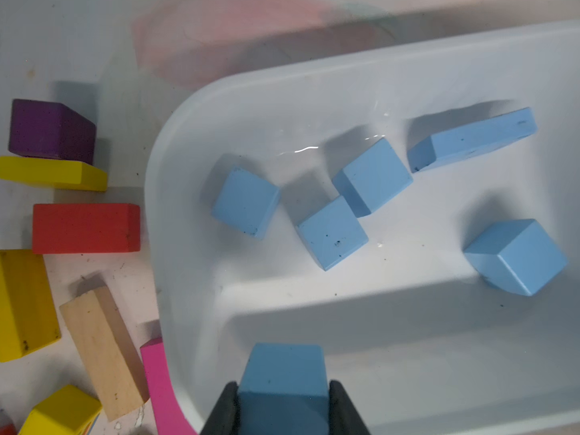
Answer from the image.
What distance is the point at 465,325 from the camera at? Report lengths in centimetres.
17.7 centimetres.

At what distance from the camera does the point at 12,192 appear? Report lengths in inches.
6.9 inches.

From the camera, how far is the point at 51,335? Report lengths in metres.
0.166 metres.

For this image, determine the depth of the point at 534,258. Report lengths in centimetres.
15.4 centimetres.

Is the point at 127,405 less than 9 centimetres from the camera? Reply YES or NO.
NO.

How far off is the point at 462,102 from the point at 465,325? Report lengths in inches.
5.3 inches.

